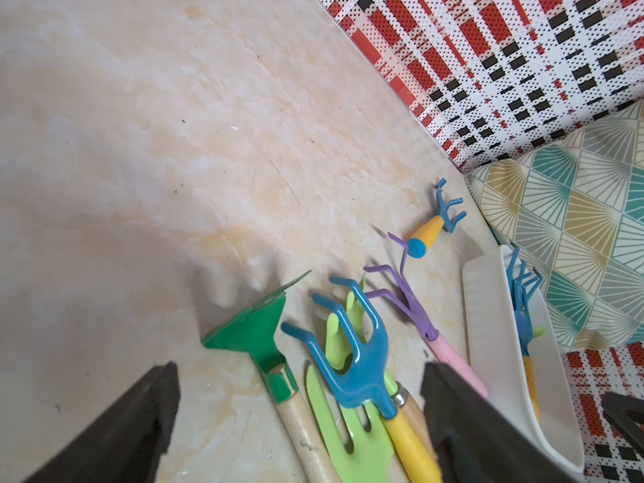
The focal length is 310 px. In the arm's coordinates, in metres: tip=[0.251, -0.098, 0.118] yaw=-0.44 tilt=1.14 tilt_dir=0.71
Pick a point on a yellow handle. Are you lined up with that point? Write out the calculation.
Yellow handle: at (413, 459)
Spot straight below the gripper: (163, 385)
Error right in the image ~ 0.202 m
Error up in the image ~ -0.048 m
Image right, in the arm's axes = (cos(yaw), sin(yaw)) = (cos(-0.44), sin(-0.44)) = (0.905, -0.426)
Image up, in the arm's axes = (-sin(yaw), cos(yaw)) = (0.426, 0.905)
Move = error right * image right + error up * image up = 0.202 * (0.905, -0.426) + (-0.048) * (0.426, 0.905) = (0.162, -0.129) m
Goal = tip + move = (0.251, -0.098) + (0.162, -0.129) = (0.413, -0.227) m
Distance to move = sqrt(0.162**2 + (-0.129)**2) = 0.207 m
Lined up (within 0.02 m)? 0.207 >= 0.02, so no
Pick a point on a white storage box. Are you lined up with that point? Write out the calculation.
White storage box: at (492, 336)
Spot straight below the gripper: (163, 385)
Error right in the image ~ 0.385 m
Error up in the image ~ 0.053 m
Image right, in the arm's axes = (cos(yaw), sin(yaw)) = (cos(-0.44), sin(-0.44)) = (0.905, -0.426)
Image up, in the arm's axes = (-sin(yaw), cos(yaw)) = (0.426, 0.905)
Move = error right * image right + error up * image up = 0.385 * (0.905, -0.426) + 0.053 * (0.426, 0.905) = (0.371, -0.116) m
Goal = tip + move = (0.251, -0.098) + (0.371, -0.116) = (0.622, -0.214) m
Distance to move = sqrt(0.371**2 + (-0.116)**2) = 0.389 m
Lined up (within 0.02 m)? 0.389 >= 0.02, so no
